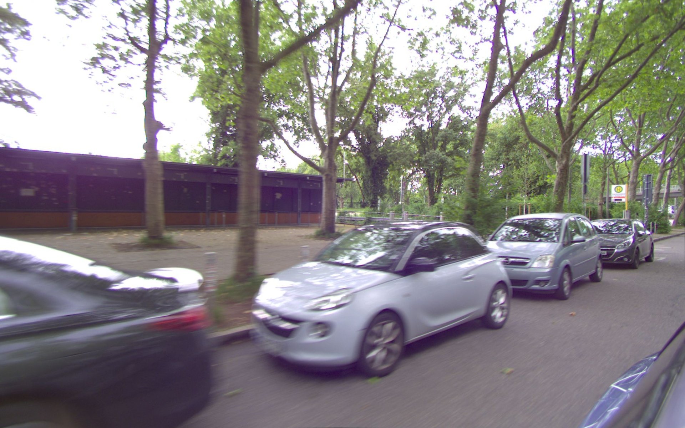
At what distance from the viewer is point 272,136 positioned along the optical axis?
3631 centimetres

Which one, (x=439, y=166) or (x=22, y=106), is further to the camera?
(x=439, y=166)

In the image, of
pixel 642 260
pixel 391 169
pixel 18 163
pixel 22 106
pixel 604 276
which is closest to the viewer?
pixel 604 276

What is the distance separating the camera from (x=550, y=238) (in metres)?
7.81

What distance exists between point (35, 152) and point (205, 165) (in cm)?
1361

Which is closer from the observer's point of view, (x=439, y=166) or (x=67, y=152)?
(x=67, y=152)

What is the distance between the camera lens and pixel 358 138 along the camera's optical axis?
37.5 metres

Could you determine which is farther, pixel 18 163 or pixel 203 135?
pixel 203 135

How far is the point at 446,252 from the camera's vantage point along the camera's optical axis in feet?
15.7

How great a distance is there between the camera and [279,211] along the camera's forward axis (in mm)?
23989

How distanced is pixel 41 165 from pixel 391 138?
92.0 ft

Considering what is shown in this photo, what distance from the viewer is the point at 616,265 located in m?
10.7

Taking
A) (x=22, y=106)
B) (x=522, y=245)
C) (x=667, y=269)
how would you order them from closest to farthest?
(x=522, y=245), (x=667, y=269), (x=22, y=106)

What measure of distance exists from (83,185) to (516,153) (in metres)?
48.9

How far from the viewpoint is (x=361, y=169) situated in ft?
135

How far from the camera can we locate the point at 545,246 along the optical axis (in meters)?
6.60

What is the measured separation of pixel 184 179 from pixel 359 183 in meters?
23.2

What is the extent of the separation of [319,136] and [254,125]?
34.6 feet

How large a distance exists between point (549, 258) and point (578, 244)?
1.20 m

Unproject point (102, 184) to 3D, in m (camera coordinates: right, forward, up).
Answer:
(-11.68, 17.59, 1.19)

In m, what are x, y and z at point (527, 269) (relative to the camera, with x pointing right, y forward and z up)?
(3.46, 6.47, -1.05)

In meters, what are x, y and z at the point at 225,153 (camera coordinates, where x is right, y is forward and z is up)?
(-8.39, 26.49, 4.08)

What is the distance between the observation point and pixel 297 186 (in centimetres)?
2318
